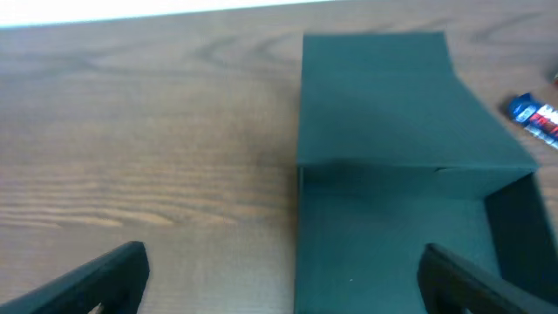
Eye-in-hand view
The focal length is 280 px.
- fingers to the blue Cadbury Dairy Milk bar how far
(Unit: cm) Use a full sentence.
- From the fingertips, the distance to the blue Cadbury Dairy Milk bar comes to 36.6 cm.
